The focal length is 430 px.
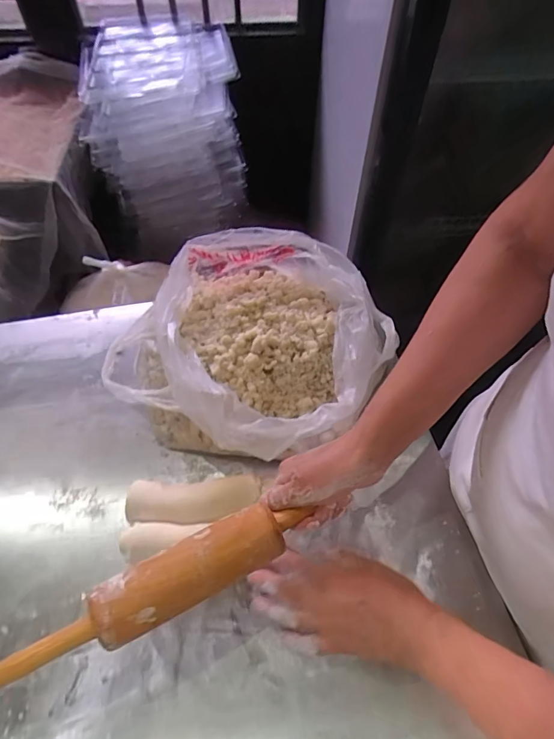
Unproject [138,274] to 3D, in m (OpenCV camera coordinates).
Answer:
(-0.274, -0.188, 0.859)

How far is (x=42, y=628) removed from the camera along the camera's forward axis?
1.524 ft

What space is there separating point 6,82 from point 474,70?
3.191 ft

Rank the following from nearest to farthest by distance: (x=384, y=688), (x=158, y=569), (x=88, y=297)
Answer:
(x=158, y=569), (x=384, y=688), (x=88, y=297)

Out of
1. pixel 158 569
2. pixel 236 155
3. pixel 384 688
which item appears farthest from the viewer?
pixel 236 155

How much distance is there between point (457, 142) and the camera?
731mm

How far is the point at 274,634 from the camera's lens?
0.458m

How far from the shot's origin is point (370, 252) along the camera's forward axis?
83.0 cm

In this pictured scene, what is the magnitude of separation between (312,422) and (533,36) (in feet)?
2.029

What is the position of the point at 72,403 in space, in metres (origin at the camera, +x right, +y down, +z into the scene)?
(-0.284, 0.047, 0.603)

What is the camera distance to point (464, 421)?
51.5 centimetres

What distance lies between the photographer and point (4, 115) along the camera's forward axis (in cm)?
93.2

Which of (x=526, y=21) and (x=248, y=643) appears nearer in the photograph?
(x=248, y=643)

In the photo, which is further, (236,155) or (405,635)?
(236,155)

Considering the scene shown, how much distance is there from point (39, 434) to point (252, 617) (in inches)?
14.29

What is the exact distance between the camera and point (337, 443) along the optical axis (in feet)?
1.358

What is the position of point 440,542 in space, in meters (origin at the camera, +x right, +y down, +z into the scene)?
(0.191, 0.202, 0.509)

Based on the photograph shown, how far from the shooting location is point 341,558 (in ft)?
1.448

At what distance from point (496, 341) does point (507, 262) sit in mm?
66

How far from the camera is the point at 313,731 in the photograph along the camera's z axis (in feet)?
1.363

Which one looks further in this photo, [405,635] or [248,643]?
[248,643]

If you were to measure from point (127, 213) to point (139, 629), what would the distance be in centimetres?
94.6

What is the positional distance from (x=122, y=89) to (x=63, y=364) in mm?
567
